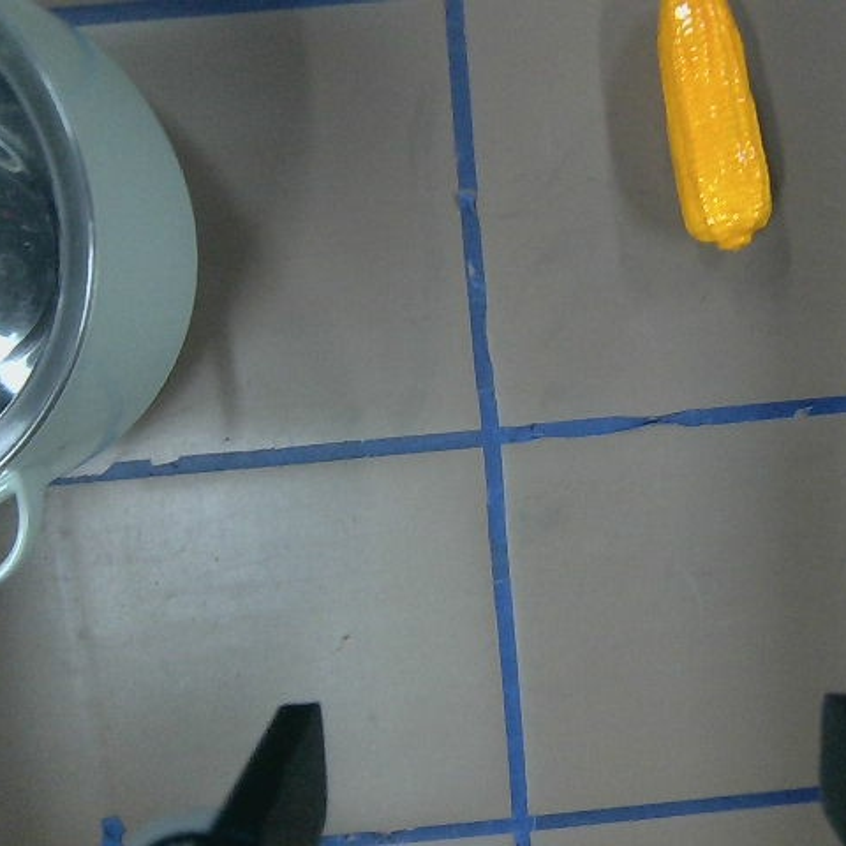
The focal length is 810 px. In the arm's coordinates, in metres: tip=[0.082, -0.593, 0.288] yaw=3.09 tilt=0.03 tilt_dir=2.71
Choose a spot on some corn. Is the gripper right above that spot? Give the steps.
Corn: pixel (719, 163)
Spot straight below the gripper: (515, 471)
Offset right in the image: about 0.102 m
Offset up in the image: about 0.160 m
Image right, in the arm's axes = (cos(yaw), sin(yaw)) = (cos(3.09), sin(3.09)) = (-0.999, 0.052)
Image up, in the arm's axes = (-sin(yaw), cos(yaw)) = (-0.052, -0.999)
Move = offset right * image right + offset up * image up = 0.102 * (-0.999, 0.052) + 0.160 * (-0.052, -0.999) = (-0.110, -0.155) m
Goal = tip + move = (0.082, -0.593) + (-0.110, -0.155) = (-0.028, -0.748) m
Distance to move = sqrt((-0.110)^2 + (-0.155)^2) = 0.190 m
Lined up (within 0.02 m)? 0.190 >= 0.02, so no
